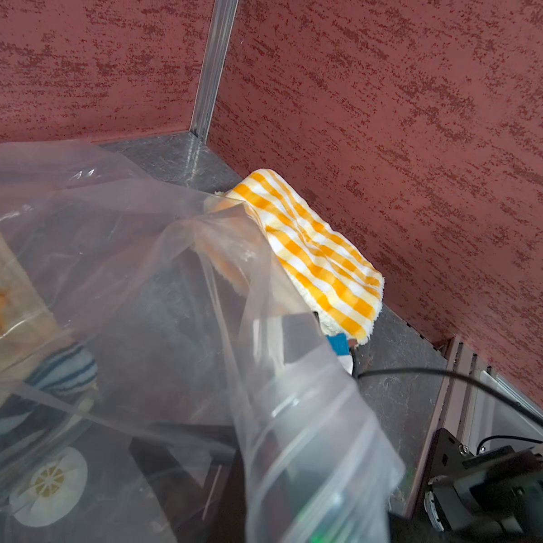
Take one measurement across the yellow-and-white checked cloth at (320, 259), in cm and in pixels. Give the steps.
Real size ≈ 27.3 cm
Opposite edges: (257, 170), (371, 330)
Size in pixels = √((371 - 257)² + (330 - 170)²) = 196 px
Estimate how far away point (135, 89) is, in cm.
59.5
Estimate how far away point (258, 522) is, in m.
0.077
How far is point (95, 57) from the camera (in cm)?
50.6
